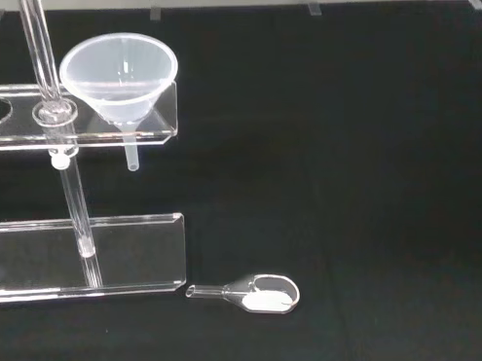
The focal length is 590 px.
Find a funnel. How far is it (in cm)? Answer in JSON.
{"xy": [118, 73], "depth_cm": 49.4}
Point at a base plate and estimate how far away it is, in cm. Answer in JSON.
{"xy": [12, 261], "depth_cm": 60.2}
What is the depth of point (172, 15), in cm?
99.3
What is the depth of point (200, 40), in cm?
93.5
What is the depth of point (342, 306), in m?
0.566
